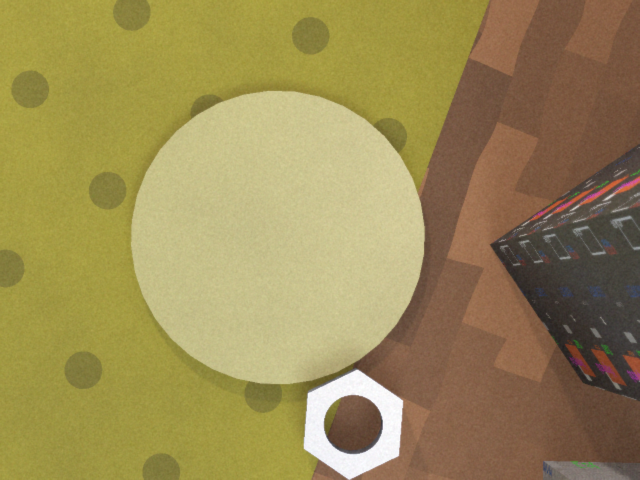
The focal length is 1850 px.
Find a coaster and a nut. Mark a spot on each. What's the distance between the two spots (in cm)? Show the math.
Coaster: pixel (277, 237), depth ≈ 63.9 cm
Nut: pixel (362, 456), depth ≈ 62.4 cm
Offset across the image ≈ 7.9 cm
Depth offset = 63.9 − 62.4 = 1.5 cm
Straight-line distance = √(offset across the image² + depth offset²) = √(7.9² + 1.5²) = 8.0 cm
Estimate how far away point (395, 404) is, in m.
0.625
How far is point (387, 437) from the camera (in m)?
0.625
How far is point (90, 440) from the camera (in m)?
0.641
